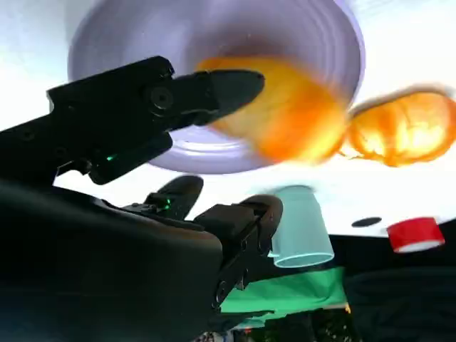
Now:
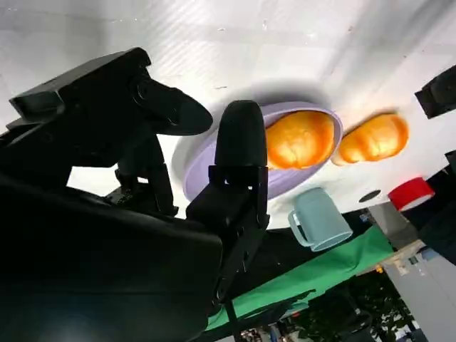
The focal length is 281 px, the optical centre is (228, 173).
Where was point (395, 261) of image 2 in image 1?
hidden
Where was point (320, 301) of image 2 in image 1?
[278, 323]
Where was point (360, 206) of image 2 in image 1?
[352, 232]
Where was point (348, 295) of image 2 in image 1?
[309, 325]
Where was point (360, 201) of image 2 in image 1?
[353, 224]
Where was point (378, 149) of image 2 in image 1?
[409, 141]
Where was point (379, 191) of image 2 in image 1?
[379, 219]
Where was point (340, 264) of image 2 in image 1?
[309, 292]
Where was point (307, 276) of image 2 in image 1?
[269, 294]
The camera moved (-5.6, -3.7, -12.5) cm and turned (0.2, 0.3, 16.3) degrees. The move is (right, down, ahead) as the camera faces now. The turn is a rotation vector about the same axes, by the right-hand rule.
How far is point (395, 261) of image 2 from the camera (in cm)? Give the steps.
Match in image 1: hidden, so can't triangulate
Estimated depth ≈ 202.1 cm
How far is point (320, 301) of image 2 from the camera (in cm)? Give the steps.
Match in image 1: (278, 323)
Lens distortion: small
Corrected for the turn = (278, 323) rotated by (-0.2, -0.3, -16.3) degrees = (317, 304)
Shift in x = 317 - 320 = -3 px, too small to triangulate
Estimated depth ≈ 191.4 cm
